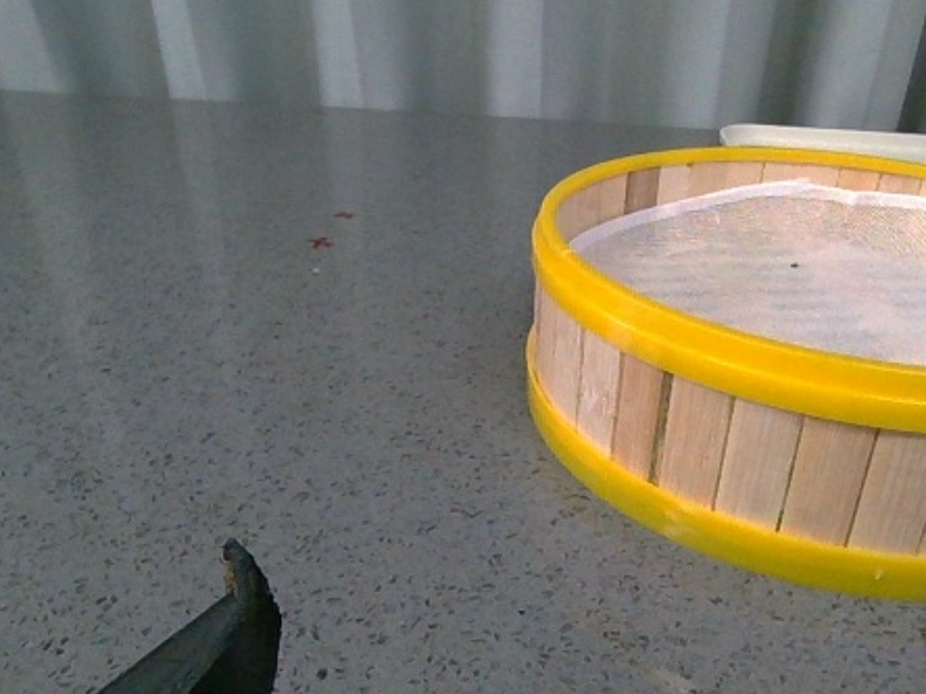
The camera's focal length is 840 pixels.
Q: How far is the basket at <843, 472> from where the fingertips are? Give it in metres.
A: around 0.123 m
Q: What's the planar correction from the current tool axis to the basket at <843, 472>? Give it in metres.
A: 0.065 m to the right, 0.041 m down
